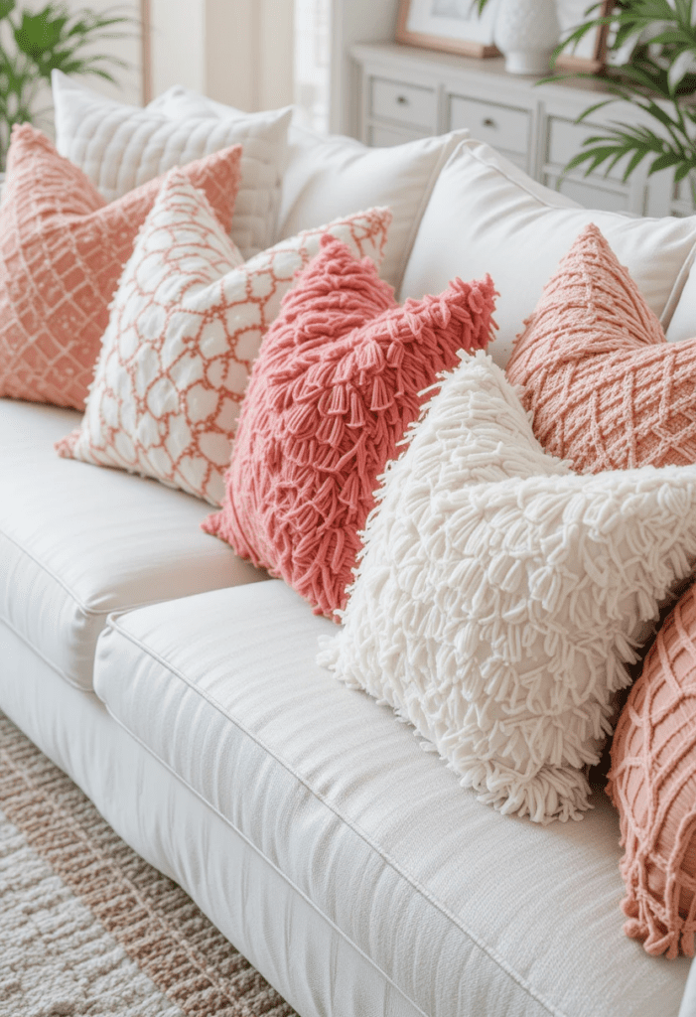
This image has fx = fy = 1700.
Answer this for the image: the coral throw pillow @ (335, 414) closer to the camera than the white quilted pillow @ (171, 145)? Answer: yep
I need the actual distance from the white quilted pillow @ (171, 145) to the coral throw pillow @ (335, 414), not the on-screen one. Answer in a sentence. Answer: The distance is about 0.97 m.
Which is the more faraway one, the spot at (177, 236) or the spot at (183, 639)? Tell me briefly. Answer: The spot at (177, 236).
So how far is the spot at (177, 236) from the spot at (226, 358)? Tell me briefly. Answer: Approximately 0.26 m.
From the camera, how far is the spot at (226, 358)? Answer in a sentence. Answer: The spot at (226, 358) sits about 2.62 m away.
